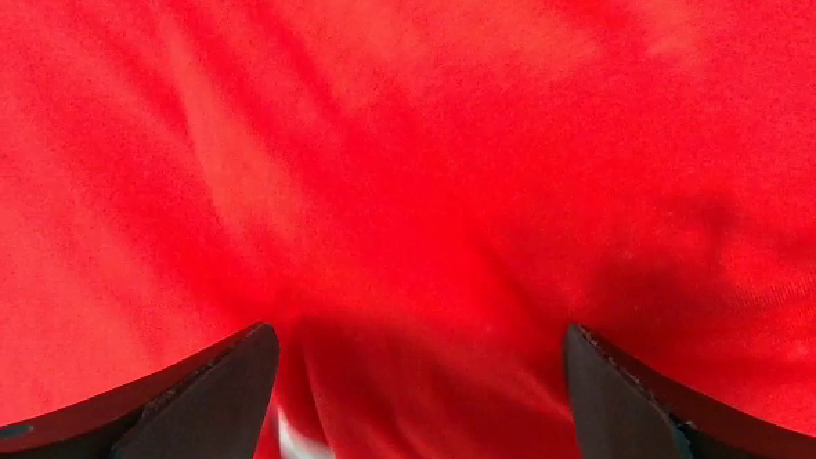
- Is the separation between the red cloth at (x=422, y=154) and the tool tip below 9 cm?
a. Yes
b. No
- a
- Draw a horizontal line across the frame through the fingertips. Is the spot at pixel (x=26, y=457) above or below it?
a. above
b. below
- b
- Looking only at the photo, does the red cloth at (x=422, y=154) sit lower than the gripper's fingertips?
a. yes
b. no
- b
